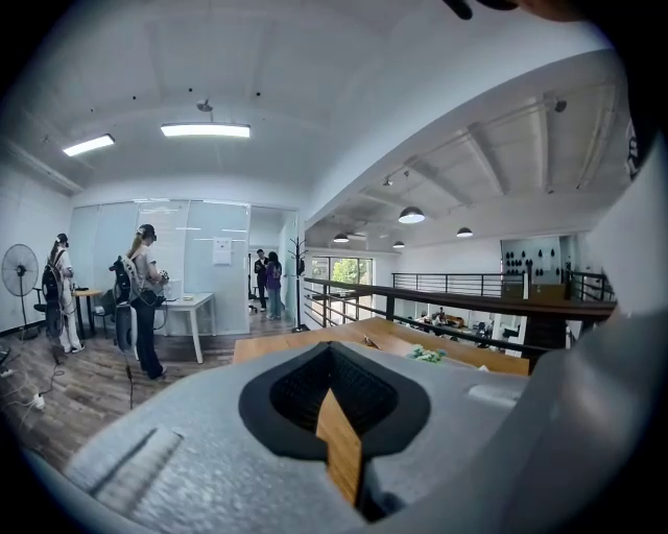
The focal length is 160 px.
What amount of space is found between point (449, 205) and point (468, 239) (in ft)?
5.109

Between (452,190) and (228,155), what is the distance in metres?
6.039

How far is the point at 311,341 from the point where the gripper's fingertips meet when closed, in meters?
0.811

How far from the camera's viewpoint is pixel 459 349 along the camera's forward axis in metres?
0.593

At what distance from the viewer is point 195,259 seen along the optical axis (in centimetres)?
224.2

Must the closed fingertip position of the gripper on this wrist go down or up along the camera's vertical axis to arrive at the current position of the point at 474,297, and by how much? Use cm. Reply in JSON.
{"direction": "down", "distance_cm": 13.9}

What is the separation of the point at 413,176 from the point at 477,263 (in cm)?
418.2

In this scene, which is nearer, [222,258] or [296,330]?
[222,258]

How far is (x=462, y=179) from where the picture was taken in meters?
3.424

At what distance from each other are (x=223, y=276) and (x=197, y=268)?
0.493m

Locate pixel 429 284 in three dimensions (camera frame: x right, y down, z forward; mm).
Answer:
(4580, 939, 6658)

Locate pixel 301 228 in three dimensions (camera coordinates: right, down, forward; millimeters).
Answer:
(-617, -717, 3117)

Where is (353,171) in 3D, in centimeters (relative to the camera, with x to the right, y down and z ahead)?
(25.8, -110.6, 170.9)

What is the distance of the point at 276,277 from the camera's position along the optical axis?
3.615m

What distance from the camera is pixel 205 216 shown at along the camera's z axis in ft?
7.621

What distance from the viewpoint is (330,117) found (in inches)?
86.06

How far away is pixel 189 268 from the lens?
2185 mm

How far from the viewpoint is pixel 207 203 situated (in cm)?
233.4

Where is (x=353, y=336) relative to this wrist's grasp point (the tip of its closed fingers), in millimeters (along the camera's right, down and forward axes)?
(119, 370, 759)

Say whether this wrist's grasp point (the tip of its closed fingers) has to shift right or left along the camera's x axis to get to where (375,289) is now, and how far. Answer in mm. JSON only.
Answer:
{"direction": "right", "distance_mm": 416}

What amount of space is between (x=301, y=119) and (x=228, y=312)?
3553mm

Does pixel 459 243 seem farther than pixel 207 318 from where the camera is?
Yes

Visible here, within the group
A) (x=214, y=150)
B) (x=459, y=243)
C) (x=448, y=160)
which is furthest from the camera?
(x=459, y=243)

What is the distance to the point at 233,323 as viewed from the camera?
98.48 inches

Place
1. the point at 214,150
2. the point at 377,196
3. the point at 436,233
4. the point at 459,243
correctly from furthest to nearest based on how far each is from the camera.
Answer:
the point at 436,233
the point at 459,243
the point at 377,196
the point at 214,150

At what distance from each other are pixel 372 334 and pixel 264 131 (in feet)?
11.333

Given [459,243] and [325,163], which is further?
[459,243]
